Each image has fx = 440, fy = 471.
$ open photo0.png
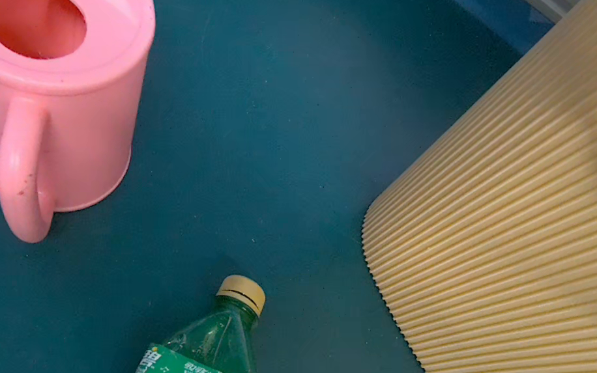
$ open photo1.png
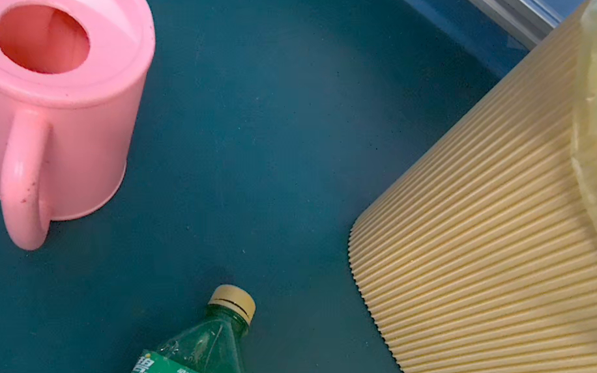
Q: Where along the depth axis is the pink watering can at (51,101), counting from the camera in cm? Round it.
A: approx. 17 cm
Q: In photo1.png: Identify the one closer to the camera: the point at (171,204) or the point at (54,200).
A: the point at (54,200)
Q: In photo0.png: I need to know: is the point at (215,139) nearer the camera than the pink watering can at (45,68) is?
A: no
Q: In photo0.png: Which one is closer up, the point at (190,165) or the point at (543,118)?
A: the point at (543,118)
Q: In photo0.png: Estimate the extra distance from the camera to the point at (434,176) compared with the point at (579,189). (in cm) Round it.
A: approx. 8 cm
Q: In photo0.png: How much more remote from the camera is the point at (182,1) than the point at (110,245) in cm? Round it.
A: approx. 11 cm
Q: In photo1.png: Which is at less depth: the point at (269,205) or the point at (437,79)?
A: the point at (269,205)
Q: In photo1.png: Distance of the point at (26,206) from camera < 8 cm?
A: no
